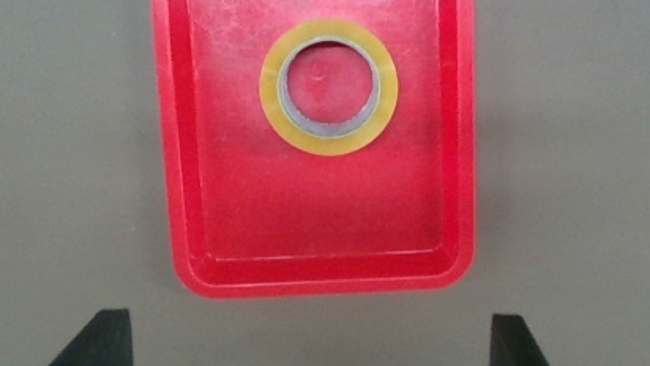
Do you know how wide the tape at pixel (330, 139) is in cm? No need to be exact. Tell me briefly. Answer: Something like 11 centimeters.
